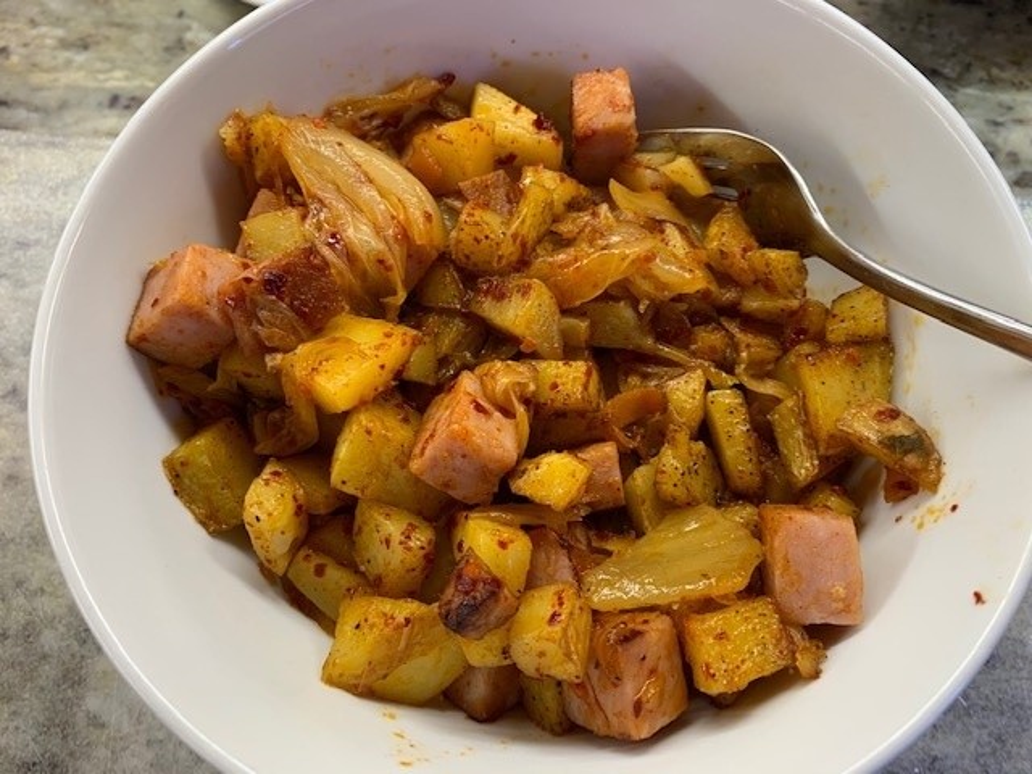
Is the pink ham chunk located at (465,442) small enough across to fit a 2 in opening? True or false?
true
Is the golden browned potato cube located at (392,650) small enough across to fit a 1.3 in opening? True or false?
true
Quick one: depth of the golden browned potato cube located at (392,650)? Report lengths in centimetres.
Approximately 32.5 cm.
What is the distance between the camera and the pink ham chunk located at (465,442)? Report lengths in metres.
The depth is 0.322 m.
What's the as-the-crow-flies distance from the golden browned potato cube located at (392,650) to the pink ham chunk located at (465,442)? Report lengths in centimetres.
4.3 cm or so.
